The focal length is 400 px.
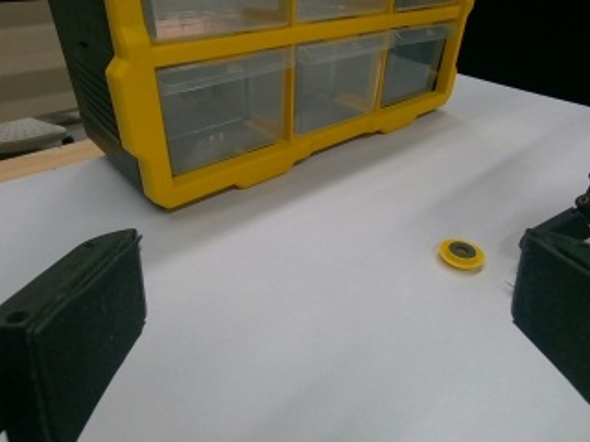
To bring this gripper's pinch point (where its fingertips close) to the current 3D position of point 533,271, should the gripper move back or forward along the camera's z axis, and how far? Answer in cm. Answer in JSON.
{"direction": "back", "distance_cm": 3.1}

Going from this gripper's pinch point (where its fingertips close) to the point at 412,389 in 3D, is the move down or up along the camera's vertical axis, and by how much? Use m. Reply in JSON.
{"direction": "down", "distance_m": 0.074}

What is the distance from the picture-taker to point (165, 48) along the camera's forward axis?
0.243 meters

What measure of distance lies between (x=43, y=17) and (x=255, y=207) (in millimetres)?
1117

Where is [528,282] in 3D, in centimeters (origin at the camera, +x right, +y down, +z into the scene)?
(4.8, 1.3, 8.4)

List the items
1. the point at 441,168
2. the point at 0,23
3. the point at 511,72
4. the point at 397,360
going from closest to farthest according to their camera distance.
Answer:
the point at 397,360, the point at 441,168, the point at 511,72, the point at 0,23

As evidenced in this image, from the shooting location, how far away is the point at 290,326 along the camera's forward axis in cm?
22.2

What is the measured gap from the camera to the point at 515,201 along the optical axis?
336 millimetres

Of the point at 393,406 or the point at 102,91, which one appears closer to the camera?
the point at 393,406

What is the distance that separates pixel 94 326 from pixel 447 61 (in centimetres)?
50.5

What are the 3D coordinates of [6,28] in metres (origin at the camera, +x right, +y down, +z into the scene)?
(-0.753, -0.502, 1.016)

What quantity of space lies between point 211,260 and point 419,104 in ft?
1.063

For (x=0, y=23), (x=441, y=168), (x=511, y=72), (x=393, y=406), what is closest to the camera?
(x=393, y=406)

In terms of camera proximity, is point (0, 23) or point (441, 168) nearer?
point (441, 168)

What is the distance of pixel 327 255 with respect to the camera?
273 millimetres

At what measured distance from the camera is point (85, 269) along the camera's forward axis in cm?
7.1

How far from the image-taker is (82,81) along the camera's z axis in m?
0.319

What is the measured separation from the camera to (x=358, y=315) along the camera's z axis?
23.0 centimetres

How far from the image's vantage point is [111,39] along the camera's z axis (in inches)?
9.33

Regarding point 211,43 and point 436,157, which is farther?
point 436,157

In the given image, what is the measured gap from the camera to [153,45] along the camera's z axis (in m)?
0.242

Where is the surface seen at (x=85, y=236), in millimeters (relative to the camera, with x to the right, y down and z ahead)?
(-149, 11, 281)

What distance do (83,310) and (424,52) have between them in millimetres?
469

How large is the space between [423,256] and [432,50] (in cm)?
29.1

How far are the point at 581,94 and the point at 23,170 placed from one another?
80.9cm

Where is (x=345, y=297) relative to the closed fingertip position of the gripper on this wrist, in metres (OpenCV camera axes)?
(0.024, 0.038, 0.128)

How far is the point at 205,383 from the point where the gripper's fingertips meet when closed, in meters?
0.116
